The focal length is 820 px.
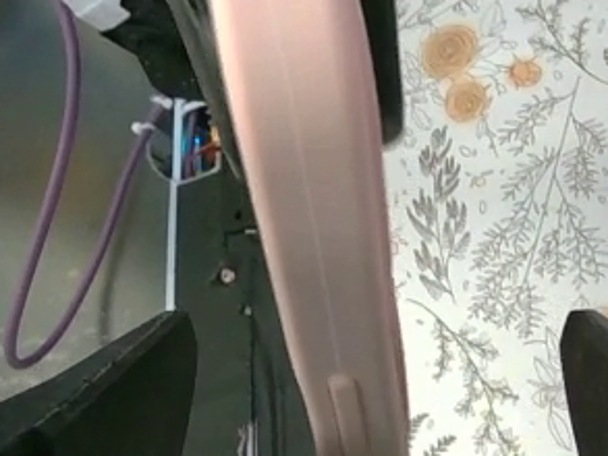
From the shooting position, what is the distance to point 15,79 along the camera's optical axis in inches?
29.05

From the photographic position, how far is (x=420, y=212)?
19.10 inches

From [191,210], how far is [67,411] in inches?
18.79

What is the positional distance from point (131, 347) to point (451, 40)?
435mm

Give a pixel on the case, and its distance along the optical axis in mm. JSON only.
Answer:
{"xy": [304, 200], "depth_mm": 78}

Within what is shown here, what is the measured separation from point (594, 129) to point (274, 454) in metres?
0.262

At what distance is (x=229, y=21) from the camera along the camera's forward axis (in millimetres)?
73

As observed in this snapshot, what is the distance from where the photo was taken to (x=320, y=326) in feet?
0.302

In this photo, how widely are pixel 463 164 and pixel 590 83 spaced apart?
0.285 feet

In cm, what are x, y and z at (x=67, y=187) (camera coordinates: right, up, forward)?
(-18.2, 3.1, 65.0)

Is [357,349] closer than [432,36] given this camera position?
Yes

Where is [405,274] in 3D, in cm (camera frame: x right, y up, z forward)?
(6.0, -2.7, 47.6)

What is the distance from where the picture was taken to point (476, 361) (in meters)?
0.435

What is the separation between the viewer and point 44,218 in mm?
641

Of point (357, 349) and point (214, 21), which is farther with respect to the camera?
point (357, 349)

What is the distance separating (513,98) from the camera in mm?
480

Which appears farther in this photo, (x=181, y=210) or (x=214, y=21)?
(x=181, y=210)

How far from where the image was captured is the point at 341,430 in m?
0.109
